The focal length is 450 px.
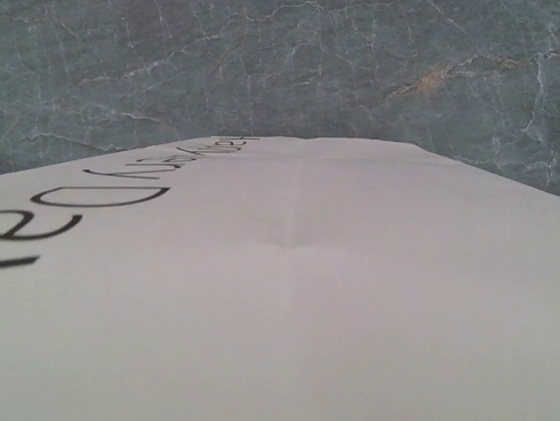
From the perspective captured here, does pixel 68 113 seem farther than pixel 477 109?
Yes

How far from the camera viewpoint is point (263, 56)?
0.260m

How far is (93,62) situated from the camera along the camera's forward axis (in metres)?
0.273

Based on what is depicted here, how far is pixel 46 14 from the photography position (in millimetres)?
272

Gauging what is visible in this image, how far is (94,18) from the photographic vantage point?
0.269 m

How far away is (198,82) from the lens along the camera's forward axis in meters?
0.267

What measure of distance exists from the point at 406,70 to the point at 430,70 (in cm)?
1.4

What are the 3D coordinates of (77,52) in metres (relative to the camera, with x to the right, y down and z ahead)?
(-0.125, -0.098, 0.273)

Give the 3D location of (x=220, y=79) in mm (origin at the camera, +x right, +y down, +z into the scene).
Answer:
(-36, -79, 265)

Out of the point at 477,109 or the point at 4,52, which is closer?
the point at 477,109

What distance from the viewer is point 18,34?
276mm

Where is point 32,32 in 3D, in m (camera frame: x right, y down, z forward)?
(-0.154, -0.110, 0.275)

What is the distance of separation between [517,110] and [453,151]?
0.043 metres

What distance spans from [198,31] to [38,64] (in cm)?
10.5

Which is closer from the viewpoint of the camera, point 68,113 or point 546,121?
point 546,121

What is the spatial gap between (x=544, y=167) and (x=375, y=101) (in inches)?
4.13

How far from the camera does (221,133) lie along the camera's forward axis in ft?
0.888

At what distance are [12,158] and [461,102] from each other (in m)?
0.281

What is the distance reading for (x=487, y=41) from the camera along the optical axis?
0.243 m

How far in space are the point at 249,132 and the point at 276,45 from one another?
53mm

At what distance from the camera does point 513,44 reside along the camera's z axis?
0.242 metres
